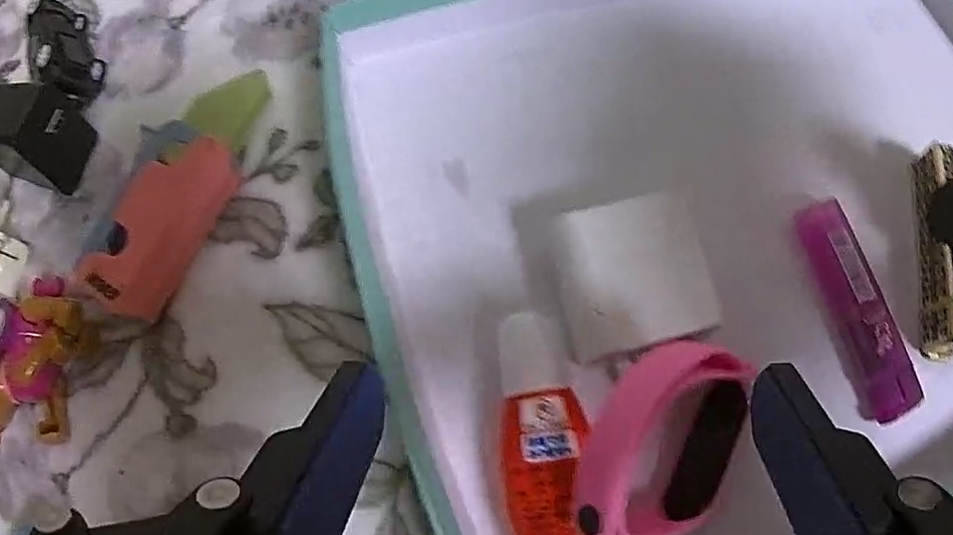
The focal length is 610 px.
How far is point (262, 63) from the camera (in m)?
0.22
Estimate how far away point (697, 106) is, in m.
0.22
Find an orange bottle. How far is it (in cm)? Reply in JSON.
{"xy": [547, 476], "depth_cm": 14.8}
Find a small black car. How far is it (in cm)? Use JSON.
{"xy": [64, 38], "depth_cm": 19.1}
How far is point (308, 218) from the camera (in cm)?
19.4
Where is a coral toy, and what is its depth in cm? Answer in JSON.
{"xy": [168, 227], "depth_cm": 16.8}
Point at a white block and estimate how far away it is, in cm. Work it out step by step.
Location: (632, 277)
Edges: (558, 295), (704, 254)
Span in pixels = √((704 − 558)² + (295 − 254)²) = 152 px
Real span ≈ 4.3 cm
Depth = focal length × real span / span in pixels = 610 × 4.3 / 152 = 17.3 cm
